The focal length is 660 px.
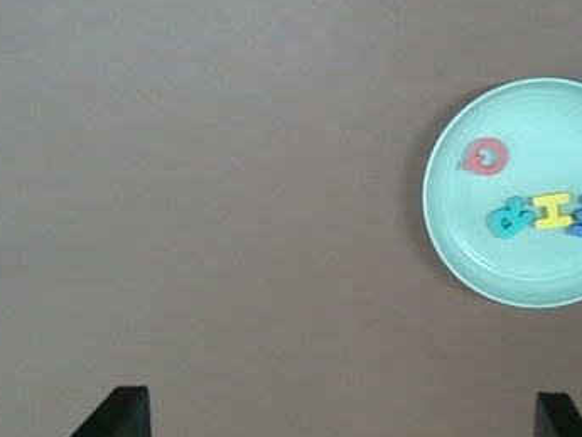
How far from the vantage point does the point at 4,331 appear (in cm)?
68.6

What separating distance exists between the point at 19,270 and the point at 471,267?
426mm

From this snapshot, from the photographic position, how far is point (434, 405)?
623 mm

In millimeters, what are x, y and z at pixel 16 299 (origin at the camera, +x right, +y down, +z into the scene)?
(-260, 76, 675)

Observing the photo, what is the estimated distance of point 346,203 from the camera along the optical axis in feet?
1.930

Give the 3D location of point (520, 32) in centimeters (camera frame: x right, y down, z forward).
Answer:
(19.2, -15.6, 52.1)

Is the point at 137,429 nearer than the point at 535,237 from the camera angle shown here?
Yes

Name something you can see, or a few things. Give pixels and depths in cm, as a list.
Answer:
- mint plate (540,274): 56.5 cm

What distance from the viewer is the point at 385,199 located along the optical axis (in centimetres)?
58.0

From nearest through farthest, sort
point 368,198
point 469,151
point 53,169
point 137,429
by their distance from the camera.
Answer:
point 137,429, point 469,151, point 368,198, point 53,169

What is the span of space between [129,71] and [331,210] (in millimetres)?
216

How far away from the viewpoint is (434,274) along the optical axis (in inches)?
23.22

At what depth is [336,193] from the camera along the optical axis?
0.587 meters

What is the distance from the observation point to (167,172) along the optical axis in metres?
0.612

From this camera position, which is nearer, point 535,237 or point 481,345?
point 535,237

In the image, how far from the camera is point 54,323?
26.53 inches

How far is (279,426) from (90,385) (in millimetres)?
190

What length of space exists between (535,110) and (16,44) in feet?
1.508
